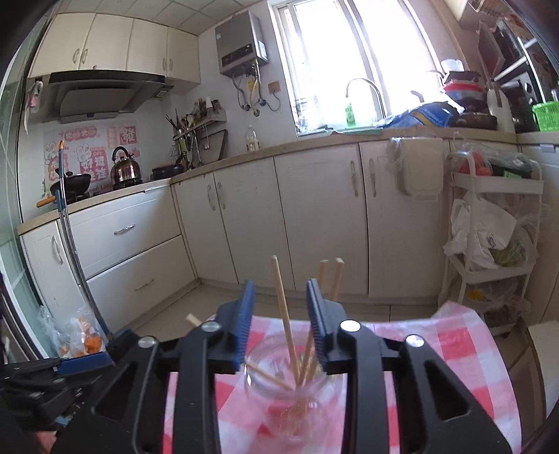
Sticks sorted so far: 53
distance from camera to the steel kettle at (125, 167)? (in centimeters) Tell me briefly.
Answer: Approximately 112 centimetres.
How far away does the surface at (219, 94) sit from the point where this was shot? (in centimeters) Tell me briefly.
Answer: The surface at (219, 94) sits about 145 centimetres away.
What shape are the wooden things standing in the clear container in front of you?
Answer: They are long, thin and straight, like sticks.
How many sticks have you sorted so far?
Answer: 53 sticks
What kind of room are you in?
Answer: A kitchen
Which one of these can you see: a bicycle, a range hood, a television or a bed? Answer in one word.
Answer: Hood
